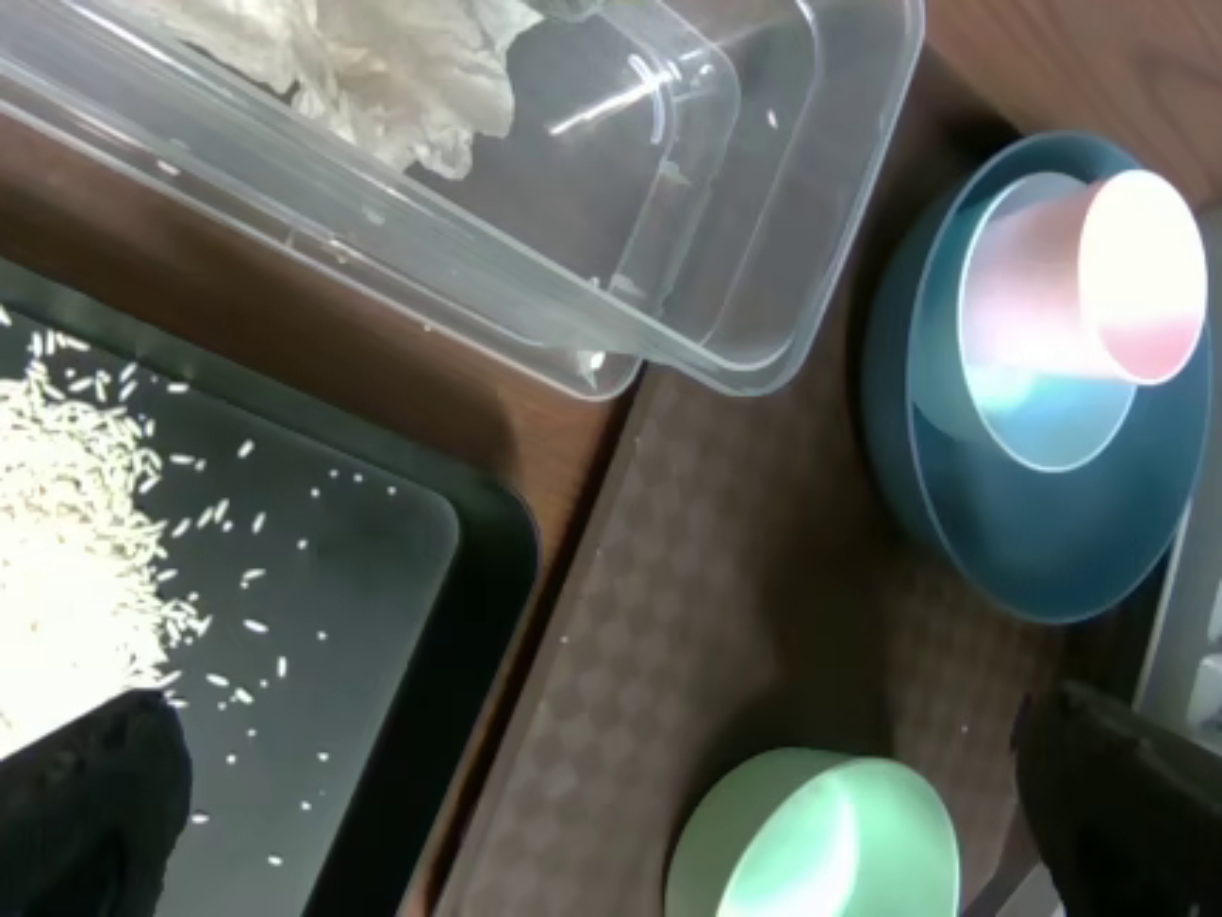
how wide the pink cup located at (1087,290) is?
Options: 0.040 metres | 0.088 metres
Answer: 0.088 metres
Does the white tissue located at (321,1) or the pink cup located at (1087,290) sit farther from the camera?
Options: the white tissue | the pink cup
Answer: the pink cup
